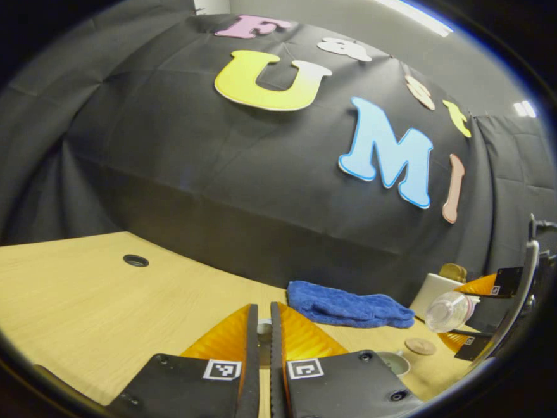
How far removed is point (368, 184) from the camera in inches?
21.34

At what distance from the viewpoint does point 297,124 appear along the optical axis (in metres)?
0.524

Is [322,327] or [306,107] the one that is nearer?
[322,327]

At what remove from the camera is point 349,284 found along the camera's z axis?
0.536 meters

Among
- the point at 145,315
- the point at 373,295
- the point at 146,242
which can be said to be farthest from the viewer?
the point at 373,295

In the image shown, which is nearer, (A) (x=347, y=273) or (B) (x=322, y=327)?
(B) (x=322, y=327)

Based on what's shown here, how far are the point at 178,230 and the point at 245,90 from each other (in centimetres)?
49.2

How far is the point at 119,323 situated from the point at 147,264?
220mm

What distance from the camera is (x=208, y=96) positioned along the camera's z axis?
478 millimetres

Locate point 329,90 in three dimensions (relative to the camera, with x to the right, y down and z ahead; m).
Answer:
(0.178, -0.447, 0.551)

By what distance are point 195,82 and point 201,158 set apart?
0.998 ft

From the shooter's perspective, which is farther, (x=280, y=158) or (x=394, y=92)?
(x=394, y=92)

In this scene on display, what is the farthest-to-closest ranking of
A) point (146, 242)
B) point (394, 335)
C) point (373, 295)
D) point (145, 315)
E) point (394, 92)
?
point (394, 92) → point (373, 295) → point (146, 242) → point (394, 335) → point (145, 315)

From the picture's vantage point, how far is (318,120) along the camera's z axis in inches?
20.97

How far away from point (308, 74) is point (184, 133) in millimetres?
470

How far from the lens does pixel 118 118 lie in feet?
1.443

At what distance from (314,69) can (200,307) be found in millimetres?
834

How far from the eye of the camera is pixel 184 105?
0.468 metres

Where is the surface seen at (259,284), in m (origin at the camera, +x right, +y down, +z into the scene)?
(-0.048, 0.222, 0.493)

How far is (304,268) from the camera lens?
20.51 inches

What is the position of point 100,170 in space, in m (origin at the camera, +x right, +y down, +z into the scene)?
(-0.539, -0.144, 0.431)

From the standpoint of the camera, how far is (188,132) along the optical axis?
473 millimetres

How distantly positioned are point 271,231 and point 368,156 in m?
0.378
